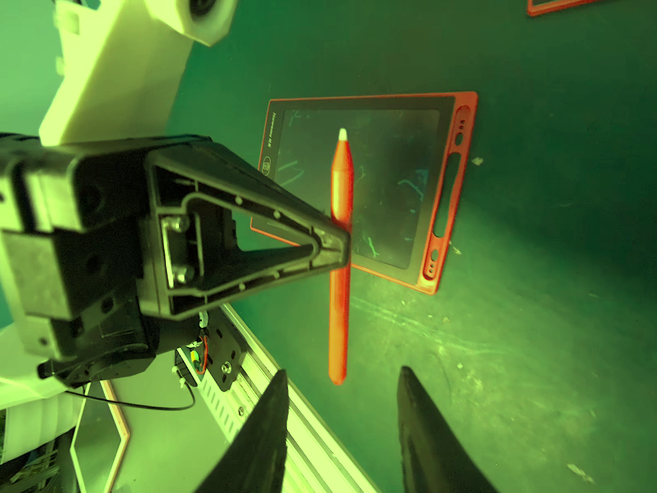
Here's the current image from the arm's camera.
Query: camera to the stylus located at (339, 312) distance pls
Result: 13.5 cm
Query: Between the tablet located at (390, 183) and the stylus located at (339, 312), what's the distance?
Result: 13.5 cm
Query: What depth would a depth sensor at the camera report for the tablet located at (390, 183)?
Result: 23.4 cm
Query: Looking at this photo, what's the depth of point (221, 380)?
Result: 35.7 cm
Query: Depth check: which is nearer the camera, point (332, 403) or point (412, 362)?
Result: point (412, 362)
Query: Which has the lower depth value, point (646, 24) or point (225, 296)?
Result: point (225, 296)
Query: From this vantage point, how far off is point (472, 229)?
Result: 19.8 cm
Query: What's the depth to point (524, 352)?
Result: 18.1 cm
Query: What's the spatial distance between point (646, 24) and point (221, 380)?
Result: 46.6 cm
